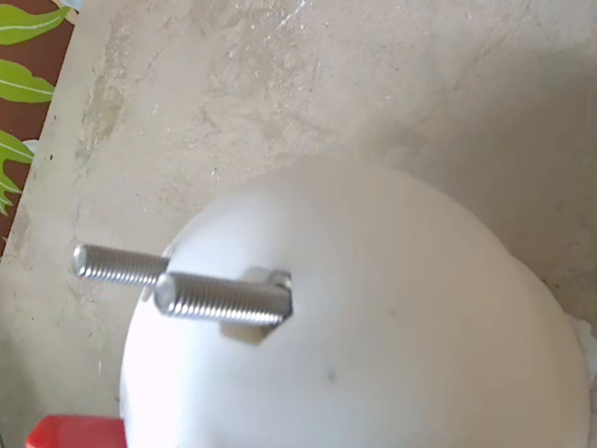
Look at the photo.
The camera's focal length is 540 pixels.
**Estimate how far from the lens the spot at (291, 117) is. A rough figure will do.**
Its depth is about 285 mm.

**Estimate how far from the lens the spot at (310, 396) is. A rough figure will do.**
Its depth is about 105 mm.

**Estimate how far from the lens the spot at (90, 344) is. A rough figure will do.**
Its depth is about 401 mm.

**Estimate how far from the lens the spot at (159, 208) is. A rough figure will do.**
Its depth is about 365 mm.

